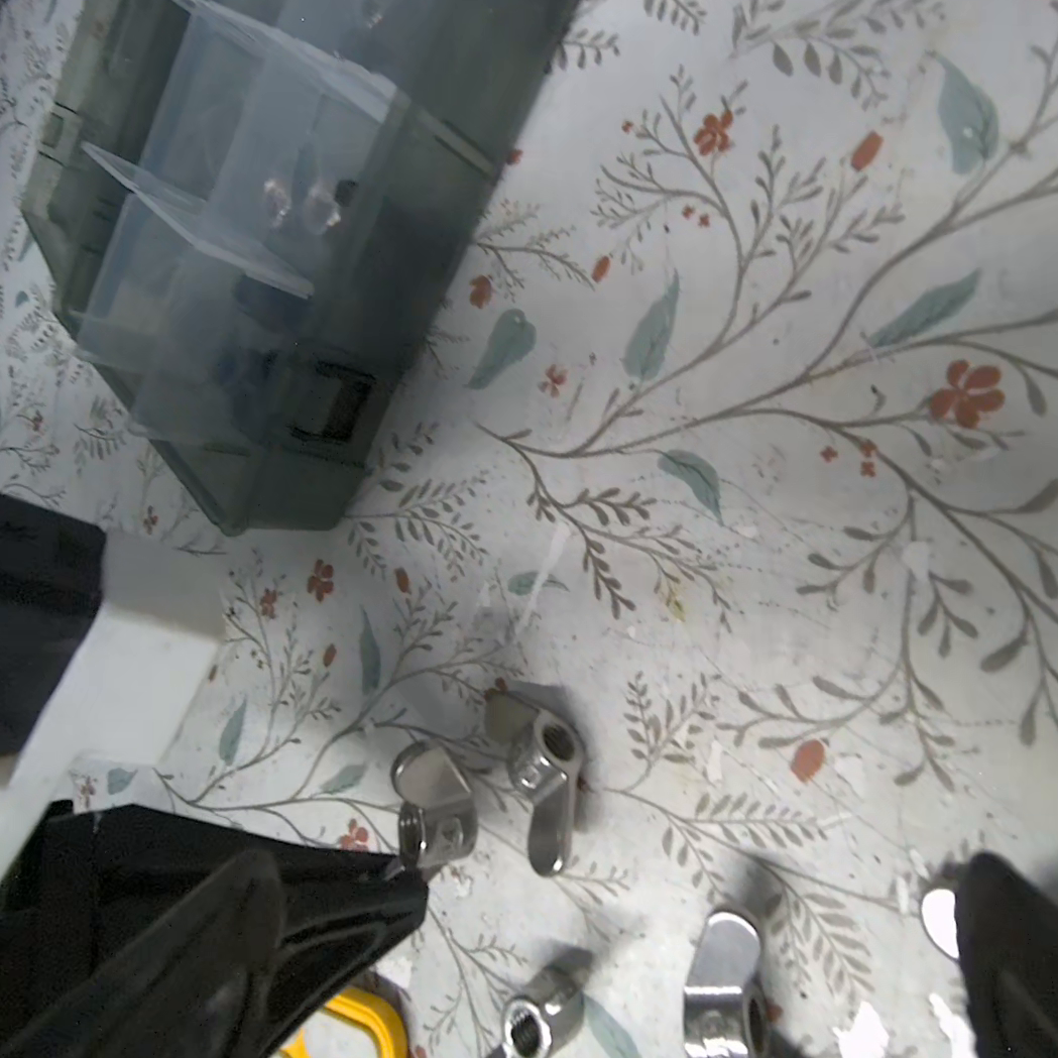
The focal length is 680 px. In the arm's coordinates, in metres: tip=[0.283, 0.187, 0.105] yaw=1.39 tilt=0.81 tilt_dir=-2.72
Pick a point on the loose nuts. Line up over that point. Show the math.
Loose nuts: pixel (540, 761)
Spot straight below the gripper: (803, 766)
Error right in the image ≈ -0.072 m
Error up in the image ≈ -0.003 m
Image right, in the arm's axes = (cos(yaw), sin(yaw)) = (cos(1.39), sin(1.39)) = (0.180, 0.984)
Image up, in the arm's axes = (-sin(yaw), cos(yaw)) = (-0.984, 0.180)
Move = error right × image right + error up × image up = -0.072 × (0.180, 0.984) + (-0.003) × (-0.984, 0.180) = (-0.010, -0.071) m
Goal = tip + move = (0.283, 0.187) + (-0.010, -0.071) = (0.273, 0.116) m
Length of the move = √((-0.010)² + (-0.071)²) = 0.072 m
Lined up already (within 0.02 m)? 0.072 ≥ 0.02, so no
